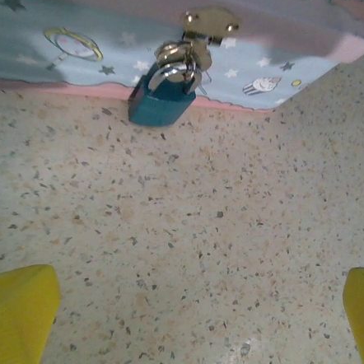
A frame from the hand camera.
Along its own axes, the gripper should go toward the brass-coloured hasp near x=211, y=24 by 0.3 centimeters to the right and 6.6 centimeters up.
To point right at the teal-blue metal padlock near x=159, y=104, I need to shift 1.8 centimeters to the left and 3.3 centimeters up.
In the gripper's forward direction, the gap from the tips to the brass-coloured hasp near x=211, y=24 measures 5.1 centimeters.
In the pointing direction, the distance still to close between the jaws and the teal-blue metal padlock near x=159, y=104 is 6.9 centimeters.
